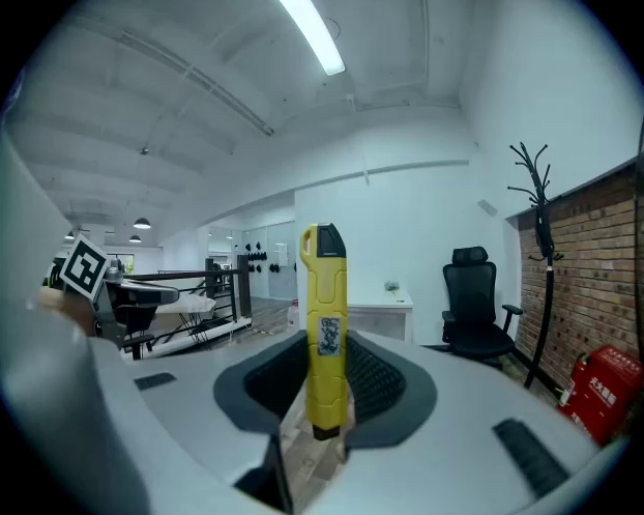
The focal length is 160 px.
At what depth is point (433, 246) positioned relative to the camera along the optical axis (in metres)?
1.449

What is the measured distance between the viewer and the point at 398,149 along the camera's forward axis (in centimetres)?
153.6

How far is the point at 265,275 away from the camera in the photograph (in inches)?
199.33

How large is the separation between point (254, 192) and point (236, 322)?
2.325m

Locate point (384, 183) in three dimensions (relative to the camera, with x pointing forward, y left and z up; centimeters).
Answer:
(166.8, -73.9, 87.1)

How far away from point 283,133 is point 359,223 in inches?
85.79

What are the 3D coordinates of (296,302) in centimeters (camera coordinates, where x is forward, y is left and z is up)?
(226.4, 37.7, -66.2)

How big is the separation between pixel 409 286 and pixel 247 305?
8.873ft

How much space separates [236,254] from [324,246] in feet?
19.806

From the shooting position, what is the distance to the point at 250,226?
5.344 metres

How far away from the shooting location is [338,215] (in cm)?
190.7

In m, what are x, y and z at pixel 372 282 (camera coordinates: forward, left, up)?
(1.723, -0.572, -0.286)

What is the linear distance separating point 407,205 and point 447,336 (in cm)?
137.0

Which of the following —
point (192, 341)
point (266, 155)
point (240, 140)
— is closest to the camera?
point (192, 341)

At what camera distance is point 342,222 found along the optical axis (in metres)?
1.884

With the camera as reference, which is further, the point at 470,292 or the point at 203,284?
the point at 203,284

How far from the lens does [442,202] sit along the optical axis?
139.7cm

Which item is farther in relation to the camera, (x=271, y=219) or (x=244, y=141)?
(x=271, y=219)

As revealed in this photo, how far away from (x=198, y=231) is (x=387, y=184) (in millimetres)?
5162

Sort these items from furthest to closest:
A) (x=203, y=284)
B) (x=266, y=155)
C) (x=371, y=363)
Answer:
(x=203, y=284) → (x=266, y=155) → (x=371, y=363)

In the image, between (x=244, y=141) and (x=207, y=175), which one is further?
(x=207, y=175)

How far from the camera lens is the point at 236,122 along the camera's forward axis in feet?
7.182

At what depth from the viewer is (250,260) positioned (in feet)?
17.692
